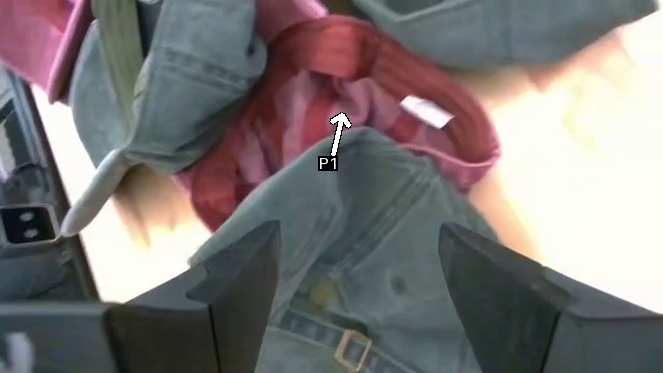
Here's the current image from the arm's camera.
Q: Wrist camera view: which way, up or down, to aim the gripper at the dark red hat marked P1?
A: Up, in the image.
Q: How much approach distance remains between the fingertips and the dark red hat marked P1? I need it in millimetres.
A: Around 119 millimeters forward.
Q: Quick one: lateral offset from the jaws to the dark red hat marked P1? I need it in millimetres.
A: 3 millimeters to the left, more or less.
